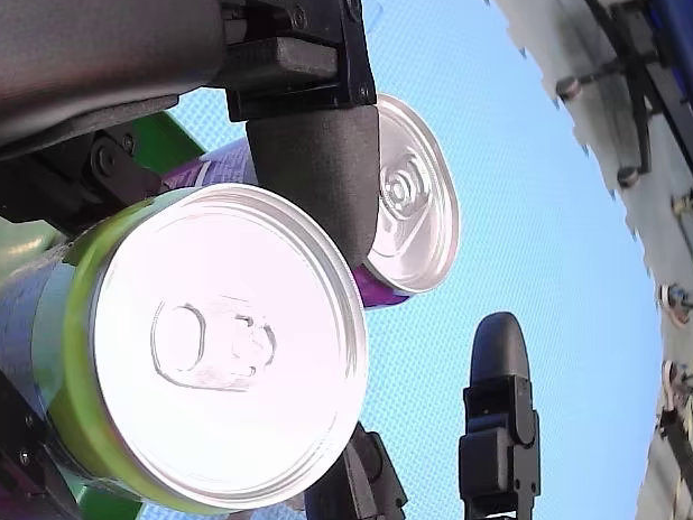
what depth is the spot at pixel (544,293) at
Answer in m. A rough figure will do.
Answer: roughly 0.53 m
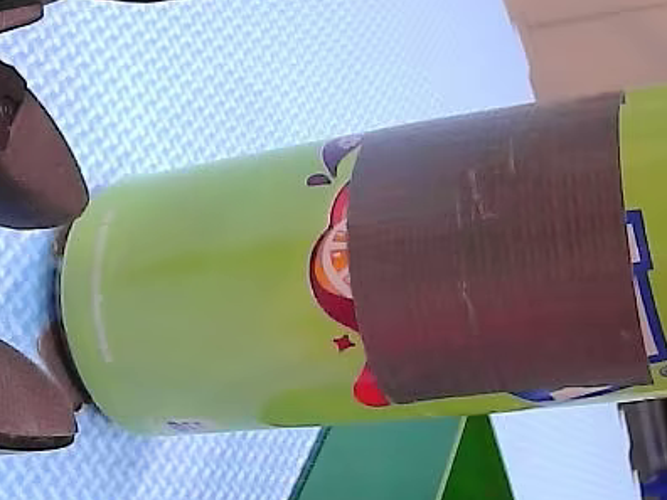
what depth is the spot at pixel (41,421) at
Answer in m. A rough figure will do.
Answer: roughly 0.14 m
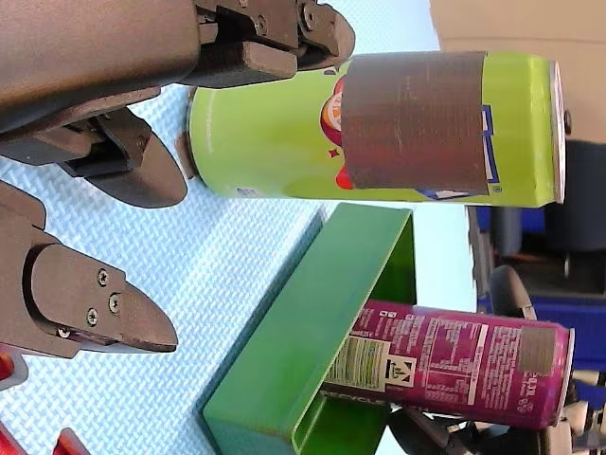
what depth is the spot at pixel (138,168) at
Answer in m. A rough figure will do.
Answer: roughly 0.15 m
